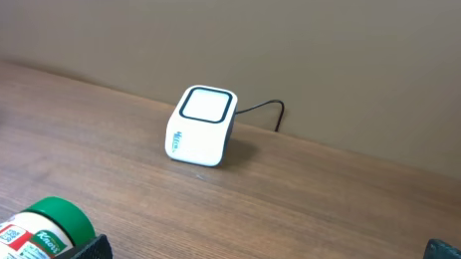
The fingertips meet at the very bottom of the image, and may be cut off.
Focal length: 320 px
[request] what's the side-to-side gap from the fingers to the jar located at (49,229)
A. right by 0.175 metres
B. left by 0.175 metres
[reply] B. left by 0.175 metres
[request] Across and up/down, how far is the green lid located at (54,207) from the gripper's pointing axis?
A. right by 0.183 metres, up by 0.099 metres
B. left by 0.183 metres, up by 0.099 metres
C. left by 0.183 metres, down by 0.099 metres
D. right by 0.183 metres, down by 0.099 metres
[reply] C. left by 0.183 metres, down by 0.099 metres
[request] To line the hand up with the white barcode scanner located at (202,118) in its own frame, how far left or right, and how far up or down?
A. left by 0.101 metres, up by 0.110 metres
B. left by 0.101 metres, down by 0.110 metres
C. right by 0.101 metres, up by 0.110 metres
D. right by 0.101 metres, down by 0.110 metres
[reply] B. left by 0.101 metres, down by 0.110 metres
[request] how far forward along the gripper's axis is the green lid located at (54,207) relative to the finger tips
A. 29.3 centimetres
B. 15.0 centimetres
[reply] B. 15.0 centimetres
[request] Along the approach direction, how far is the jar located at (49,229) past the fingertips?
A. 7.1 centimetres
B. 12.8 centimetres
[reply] B. 12.8 centimetres
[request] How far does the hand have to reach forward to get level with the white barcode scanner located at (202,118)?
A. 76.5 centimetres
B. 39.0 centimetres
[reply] B. 39.0 centimetres
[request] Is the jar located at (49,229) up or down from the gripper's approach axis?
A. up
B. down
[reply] B. down
